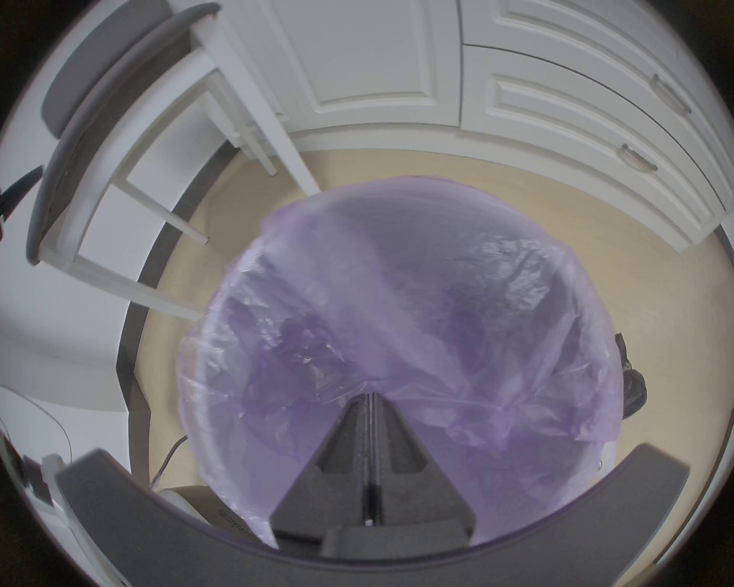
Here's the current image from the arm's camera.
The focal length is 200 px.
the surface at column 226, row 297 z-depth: 11.5 centimetres
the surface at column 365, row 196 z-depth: 9.7 centimetres
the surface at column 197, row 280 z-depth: 50.7 centimetres
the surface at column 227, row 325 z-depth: 11.2 centimetres
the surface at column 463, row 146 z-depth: 36.8 centimetres
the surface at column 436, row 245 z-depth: 10.3 centimetres
